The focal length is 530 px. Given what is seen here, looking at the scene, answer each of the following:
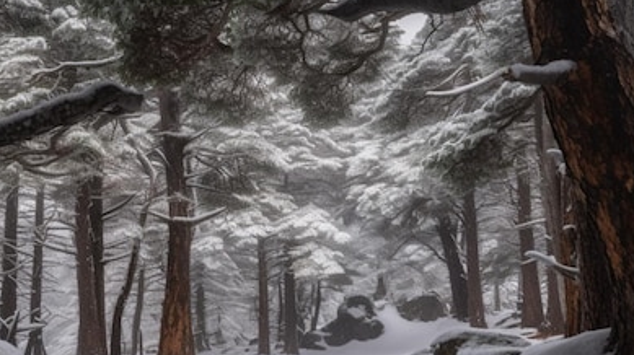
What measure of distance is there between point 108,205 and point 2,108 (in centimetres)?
920

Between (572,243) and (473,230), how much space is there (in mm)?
13832

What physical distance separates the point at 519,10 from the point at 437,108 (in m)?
3.24

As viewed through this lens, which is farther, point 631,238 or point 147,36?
point 147,36

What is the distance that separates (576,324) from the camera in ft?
25.4

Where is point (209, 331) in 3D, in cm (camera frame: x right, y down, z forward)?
(-649, 928, 3108)

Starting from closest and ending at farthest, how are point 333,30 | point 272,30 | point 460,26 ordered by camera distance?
point 272,30 → point 333,30 → point 460,26

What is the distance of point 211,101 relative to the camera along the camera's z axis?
30.3 ft

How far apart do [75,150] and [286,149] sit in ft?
42.7

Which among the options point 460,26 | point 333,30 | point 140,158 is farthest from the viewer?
point 460,26

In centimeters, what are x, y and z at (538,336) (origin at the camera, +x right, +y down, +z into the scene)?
(540, 396, 1387)

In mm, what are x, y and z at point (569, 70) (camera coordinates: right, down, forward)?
(1754, -740, 4131)

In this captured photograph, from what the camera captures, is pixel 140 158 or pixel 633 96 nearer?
pixel 633 96

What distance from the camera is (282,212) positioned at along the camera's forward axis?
20.7 m

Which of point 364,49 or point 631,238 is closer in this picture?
point 631,238

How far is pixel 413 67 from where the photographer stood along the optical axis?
14957 millimetres

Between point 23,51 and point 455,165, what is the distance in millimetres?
9412

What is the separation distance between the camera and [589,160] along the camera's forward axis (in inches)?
164

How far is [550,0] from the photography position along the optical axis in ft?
14.3

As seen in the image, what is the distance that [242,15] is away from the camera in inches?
285

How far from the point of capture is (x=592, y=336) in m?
4.73

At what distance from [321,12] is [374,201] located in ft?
50.7

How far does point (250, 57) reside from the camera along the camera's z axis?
301 inches
